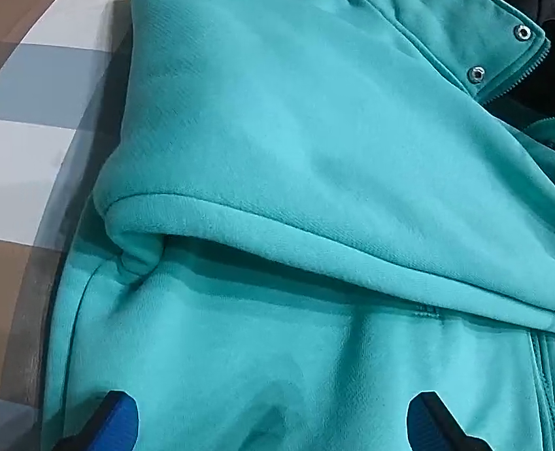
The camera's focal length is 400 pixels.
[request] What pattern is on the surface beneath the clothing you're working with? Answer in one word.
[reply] Checkered
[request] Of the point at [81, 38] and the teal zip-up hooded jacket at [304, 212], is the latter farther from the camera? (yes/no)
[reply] No
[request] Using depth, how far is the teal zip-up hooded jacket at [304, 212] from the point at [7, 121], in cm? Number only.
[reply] 14.5
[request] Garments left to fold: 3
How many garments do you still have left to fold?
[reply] 3 garments
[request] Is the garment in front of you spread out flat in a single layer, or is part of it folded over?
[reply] Part of the garment is folded over on top of the rest.
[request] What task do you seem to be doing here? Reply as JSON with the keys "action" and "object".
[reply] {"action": "fold", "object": "teal garment"}
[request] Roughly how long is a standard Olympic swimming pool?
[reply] A standard Olympic swimming pool is 50 metres long.
